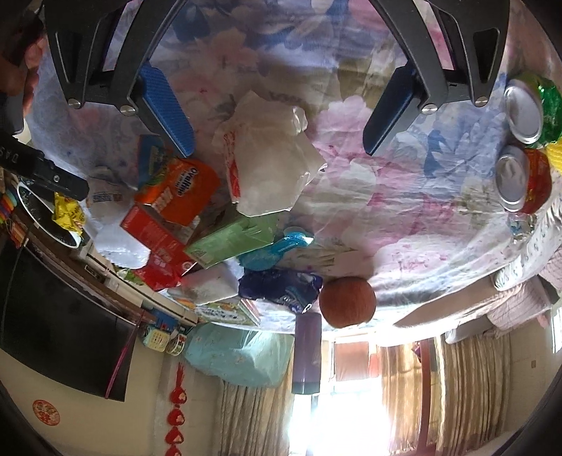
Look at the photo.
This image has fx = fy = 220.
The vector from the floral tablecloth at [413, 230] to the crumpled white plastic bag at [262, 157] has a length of 8.8in.
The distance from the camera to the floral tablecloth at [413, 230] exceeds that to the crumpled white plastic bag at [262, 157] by 4.7in.
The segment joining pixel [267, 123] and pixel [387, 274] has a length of 11.9in.
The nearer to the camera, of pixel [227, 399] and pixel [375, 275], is pixel [375, 275].
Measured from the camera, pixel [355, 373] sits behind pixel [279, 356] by 26.6in.
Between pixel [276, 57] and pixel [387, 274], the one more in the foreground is pixel [276, 57].
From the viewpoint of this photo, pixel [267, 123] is 5.1in away.
